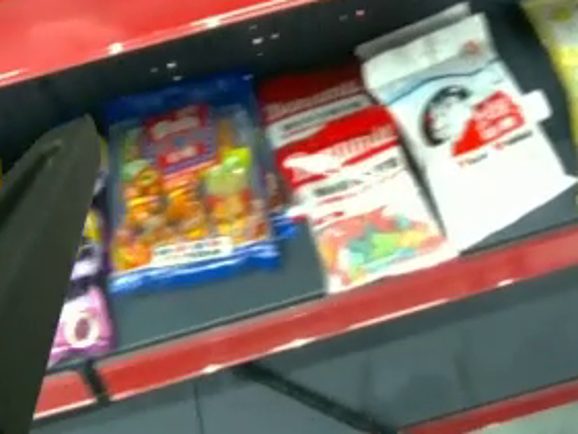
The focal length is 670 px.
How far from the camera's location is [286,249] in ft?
2.169

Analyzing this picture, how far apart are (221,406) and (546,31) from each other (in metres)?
0.681

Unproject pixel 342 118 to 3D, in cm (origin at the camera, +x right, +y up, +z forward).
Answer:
(5.7, 10.2, 68.7)

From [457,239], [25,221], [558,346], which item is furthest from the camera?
[558,346]

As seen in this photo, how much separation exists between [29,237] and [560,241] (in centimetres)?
62.2

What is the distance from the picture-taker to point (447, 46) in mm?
692

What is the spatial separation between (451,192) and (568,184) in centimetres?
11.6

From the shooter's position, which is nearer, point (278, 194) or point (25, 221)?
point (25, 221)

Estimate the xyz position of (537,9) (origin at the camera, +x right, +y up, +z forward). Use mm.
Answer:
(290, 240, 752)

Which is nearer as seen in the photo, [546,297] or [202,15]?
[202,15]

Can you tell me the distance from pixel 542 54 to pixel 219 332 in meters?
0.462

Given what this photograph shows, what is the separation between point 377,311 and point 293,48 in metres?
0.313

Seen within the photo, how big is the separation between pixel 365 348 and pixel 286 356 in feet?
0.387

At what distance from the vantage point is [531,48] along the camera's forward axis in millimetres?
738

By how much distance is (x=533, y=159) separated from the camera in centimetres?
64.5

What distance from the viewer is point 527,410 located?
3.240ft

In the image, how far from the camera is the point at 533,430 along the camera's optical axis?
1.020 metres

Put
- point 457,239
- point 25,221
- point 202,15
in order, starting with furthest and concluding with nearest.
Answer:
point 457,239 → point 202,15 → point 25,221

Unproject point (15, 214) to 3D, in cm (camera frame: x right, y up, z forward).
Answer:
(-4.0, 0.0, 10.1)

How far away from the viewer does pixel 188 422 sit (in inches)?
39.74

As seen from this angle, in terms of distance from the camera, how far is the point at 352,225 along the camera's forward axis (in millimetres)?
645

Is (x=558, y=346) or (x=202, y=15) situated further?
(x=558, y=346)

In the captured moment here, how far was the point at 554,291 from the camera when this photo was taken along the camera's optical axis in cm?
101.0
